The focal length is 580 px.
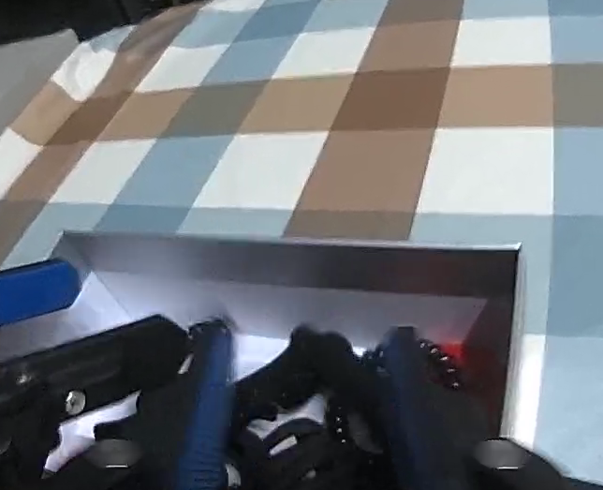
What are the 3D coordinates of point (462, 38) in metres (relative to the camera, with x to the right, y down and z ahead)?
(0.108, -0.137, 0.359)

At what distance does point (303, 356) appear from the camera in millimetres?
203

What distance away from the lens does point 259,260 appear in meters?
0.199

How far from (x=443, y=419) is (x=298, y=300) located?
0.121 meters

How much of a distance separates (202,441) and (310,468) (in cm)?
7.3

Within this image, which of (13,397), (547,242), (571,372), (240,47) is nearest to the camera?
(13,397)

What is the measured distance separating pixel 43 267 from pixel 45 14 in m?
2.089

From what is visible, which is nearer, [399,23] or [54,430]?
[54,430]

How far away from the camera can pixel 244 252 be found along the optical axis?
0.652ft

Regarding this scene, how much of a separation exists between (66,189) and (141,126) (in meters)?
0.072

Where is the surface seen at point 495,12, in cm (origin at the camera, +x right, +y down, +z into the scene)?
(13.9, -16.3, 37.1)

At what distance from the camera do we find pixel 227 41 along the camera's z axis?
0.463 metres

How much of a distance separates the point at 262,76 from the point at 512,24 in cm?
18.1

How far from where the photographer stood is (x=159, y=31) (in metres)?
0.512

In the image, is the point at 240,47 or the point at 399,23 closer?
the point at 399,23

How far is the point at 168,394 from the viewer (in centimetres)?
9.7

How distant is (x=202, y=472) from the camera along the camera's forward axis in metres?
0.082

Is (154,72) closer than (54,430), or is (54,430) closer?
(54,430)

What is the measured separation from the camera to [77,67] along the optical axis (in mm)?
488

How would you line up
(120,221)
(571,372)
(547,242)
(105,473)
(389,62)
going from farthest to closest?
(389,62), (120,221), (547,242), (571,372), (105,473)

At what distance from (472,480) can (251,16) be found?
1.567ft

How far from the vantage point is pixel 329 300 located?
0.203 meters

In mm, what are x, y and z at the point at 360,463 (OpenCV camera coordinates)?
(16, 61, 152)
